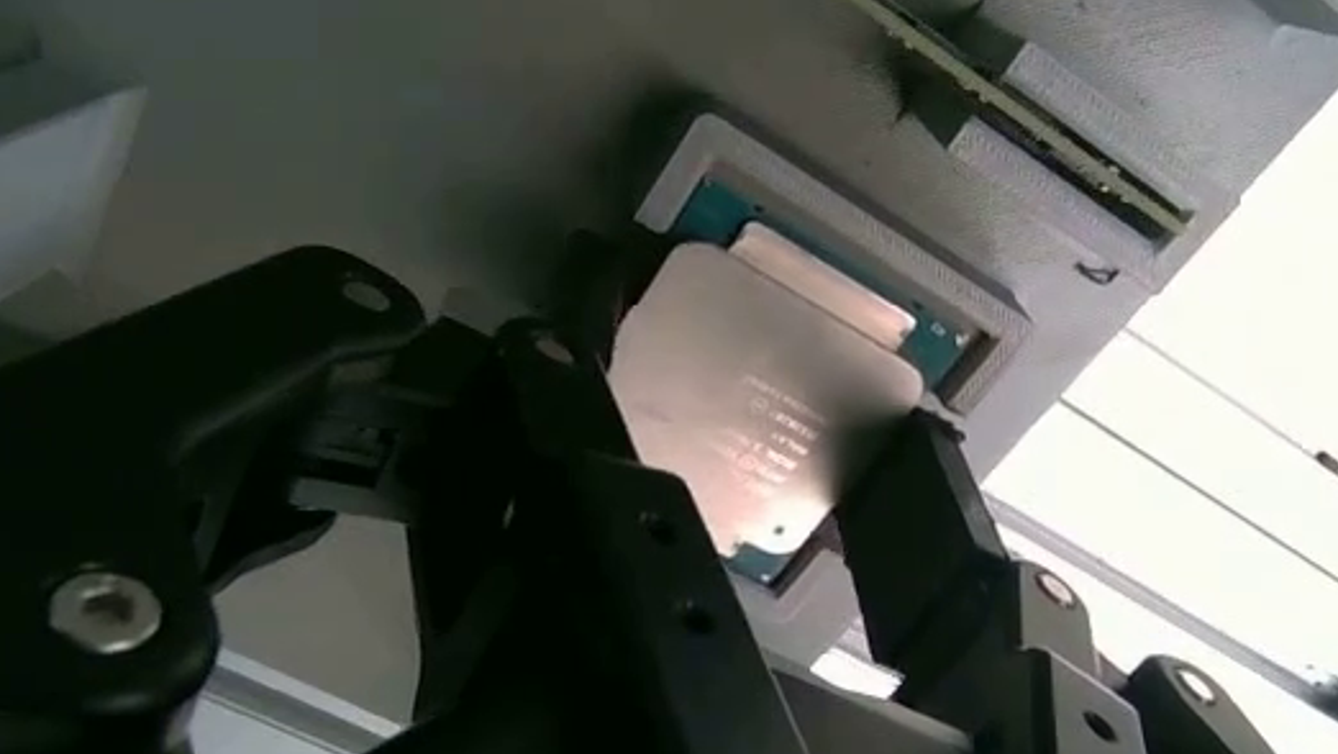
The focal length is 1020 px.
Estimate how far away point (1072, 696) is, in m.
0.093
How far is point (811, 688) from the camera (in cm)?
8.7
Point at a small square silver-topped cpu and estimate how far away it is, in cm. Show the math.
Pixel: (752, 391)
Opposite edges: (644, 298), (844, 485)
Span in the image = sqrt((844 - 644)^2 + (485 - 298)^2) = 274 px
True span ≈ 4.1 cm
Distance = focal length * true span / span in the image = 1020 * 4.1 / 274 = 15.3 cm
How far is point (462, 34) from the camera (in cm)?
13.8
